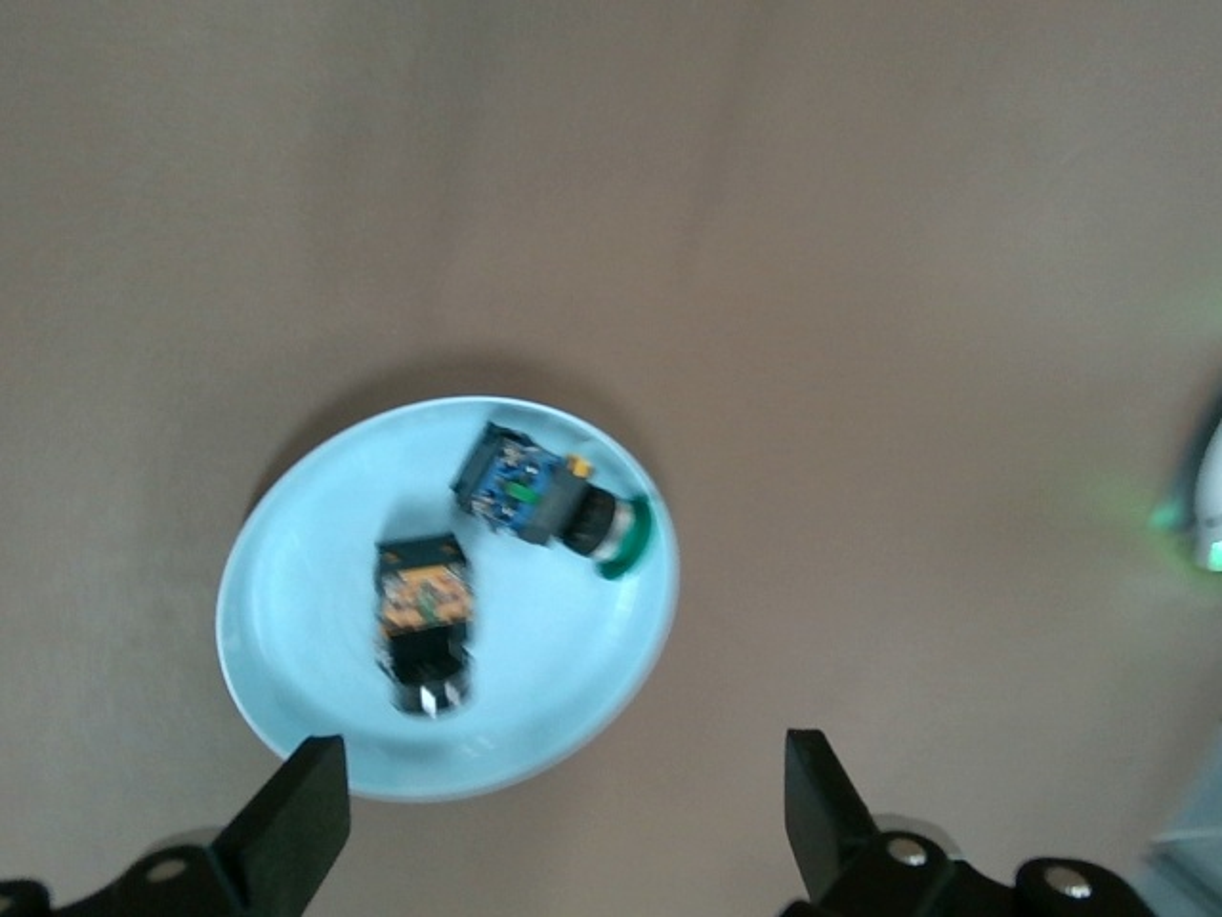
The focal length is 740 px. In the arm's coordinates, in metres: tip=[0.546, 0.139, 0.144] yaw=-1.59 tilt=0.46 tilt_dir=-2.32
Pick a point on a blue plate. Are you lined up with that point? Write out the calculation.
Blue plate: pixel (566, 640)
Going straight down, the gripper lands at: (464, 504)
Error right in the image ≈ 0.043 m
Error up in the image ≈ -0.088 m
Image right, in the arm's axes = (cos(yaw), sin(yaw)) = (cos(-1.59), sin(-1.59)) = (-0.019, -1.000)
Image up, in the arm's axes = (-sin(yaw), cos(yaw)) = (1.000, -0.019)
Move = error right × image right + error up × image up = 0.043 × (-0.019, -1.000) + (-0.088) × (1.000, -0.019) = (-0.089, -0.041) m
Target = tip + move = (0.546, 0.139) + (-0.089, -0.041) = (0.457, 0.098) m
Distance to move = √((-0.089)² + (-0.041)²) = 0.098 m
Lined up (within 0.02 m)? 0.098 ≥ 0.02, so no
